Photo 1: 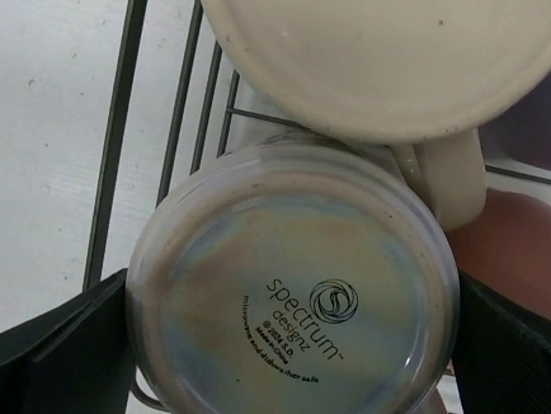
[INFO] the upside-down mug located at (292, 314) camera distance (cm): 12.0
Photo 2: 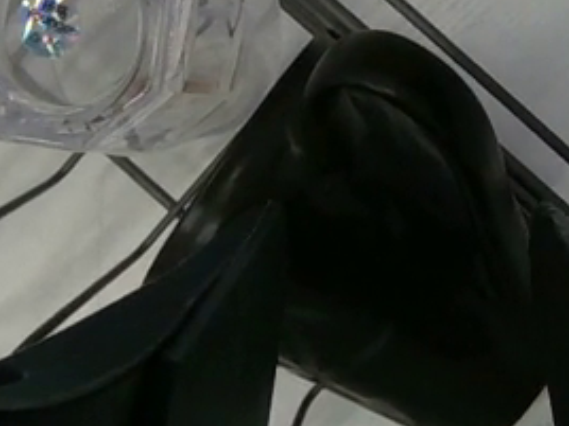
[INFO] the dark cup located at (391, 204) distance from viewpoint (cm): 15.9
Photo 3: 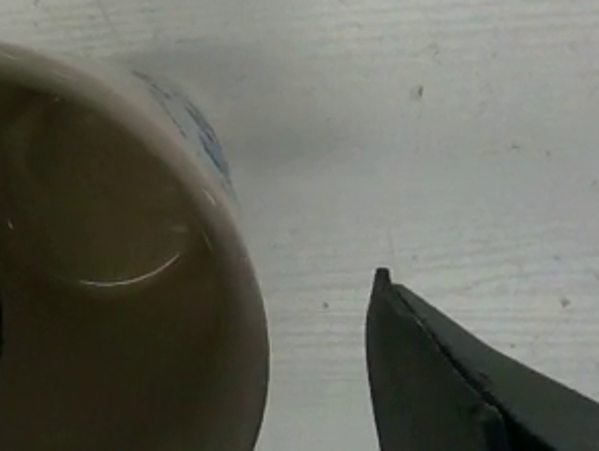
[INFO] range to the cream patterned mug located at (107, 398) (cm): 17.0
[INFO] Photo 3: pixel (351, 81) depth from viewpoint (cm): 24.1
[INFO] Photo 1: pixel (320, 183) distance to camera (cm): 11.1
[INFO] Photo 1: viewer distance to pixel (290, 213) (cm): 11.4
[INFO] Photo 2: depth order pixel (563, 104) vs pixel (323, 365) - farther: pixel (563, 104)
